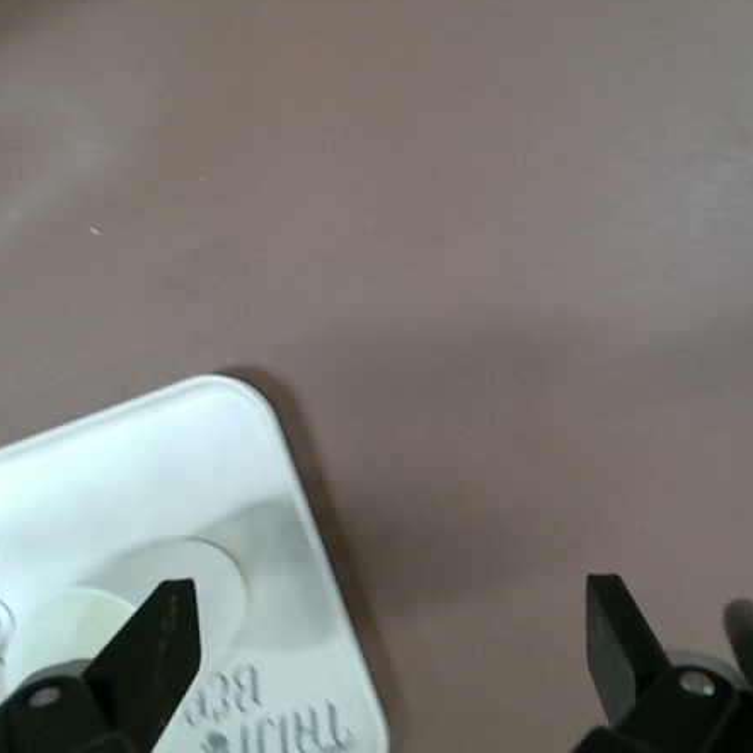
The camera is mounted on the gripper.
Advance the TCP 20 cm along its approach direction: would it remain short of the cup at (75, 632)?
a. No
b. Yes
a
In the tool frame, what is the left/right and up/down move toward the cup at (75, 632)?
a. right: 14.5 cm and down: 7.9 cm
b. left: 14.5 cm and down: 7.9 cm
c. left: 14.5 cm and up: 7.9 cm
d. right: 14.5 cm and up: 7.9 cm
b
